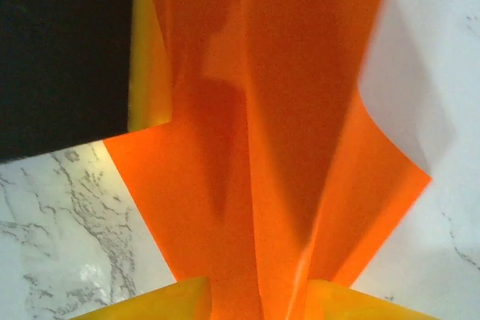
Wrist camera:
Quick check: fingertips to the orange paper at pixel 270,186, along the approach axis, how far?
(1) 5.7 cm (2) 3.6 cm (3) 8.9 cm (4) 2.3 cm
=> (4)
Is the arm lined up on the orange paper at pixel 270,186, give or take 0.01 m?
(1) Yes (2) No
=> (2)
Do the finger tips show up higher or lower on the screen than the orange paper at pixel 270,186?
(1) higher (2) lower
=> (2)
